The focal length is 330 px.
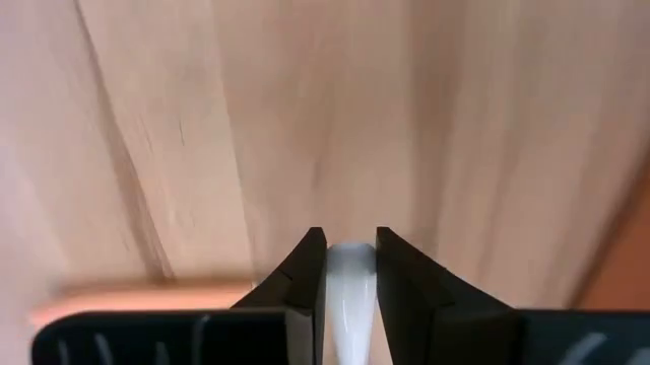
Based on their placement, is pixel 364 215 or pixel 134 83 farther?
pixel 364 215

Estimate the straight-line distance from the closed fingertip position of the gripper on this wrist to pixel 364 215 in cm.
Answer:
4.6

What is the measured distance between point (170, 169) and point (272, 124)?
0.164 ft

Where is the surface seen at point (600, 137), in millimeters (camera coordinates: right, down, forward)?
(119, -20, 139)

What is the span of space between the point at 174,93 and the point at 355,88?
0.071 m

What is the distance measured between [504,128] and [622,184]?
6.7 centimetres

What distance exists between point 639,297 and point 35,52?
260 mm

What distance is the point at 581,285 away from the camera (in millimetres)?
173

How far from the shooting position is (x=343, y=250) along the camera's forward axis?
0.348 feet

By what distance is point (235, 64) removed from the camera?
0.124 m

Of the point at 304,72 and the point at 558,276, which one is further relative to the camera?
the point at 558,276

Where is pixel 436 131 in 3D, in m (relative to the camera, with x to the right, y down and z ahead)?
(0.047, -0.022, 0.137)

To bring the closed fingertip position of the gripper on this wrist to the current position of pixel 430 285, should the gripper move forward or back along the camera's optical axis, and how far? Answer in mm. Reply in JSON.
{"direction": "back", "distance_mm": 42}

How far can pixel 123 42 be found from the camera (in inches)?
4.72

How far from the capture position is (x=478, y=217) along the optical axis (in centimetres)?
15.6

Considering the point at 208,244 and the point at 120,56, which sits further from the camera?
the point at 208,244

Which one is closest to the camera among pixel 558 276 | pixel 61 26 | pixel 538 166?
pixel 61 26

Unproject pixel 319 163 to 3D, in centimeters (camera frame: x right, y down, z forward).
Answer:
(-0.1, -0.9, 14.2)

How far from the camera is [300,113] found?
0.435ft

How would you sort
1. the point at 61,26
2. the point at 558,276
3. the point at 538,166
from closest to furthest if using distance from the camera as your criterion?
the point at 61,26
the point at 538,166
the point at 558,276

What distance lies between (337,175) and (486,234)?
81 mm

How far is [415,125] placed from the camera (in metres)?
0.135

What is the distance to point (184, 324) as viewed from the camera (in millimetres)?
33

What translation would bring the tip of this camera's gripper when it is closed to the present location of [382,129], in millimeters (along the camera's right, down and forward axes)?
(14, -41, 27)

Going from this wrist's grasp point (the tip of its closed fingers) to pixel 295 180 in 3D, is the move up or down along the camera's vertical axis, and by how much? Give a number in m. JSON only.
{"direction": "up", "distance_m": 0.020}

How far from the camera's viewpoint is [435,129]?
0.136m

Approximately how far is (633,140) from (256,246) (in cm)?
17.4
